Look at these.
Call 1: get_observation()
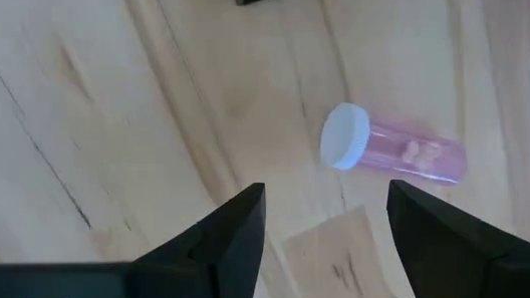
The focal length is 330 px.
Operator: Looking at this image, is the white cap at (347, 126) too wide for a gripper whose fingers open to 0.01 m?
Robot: yes
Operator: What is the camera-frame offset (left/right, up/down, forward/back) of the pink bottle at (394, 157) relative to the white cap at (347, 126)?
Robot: 0.024 m right / 0.014 m down / 0.011 m forward
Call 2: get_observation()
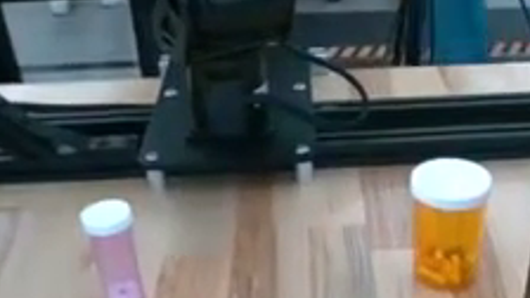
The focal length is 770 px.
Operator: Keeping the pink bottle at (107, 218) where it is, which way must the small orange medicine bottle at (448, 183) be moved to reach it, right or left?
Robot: left
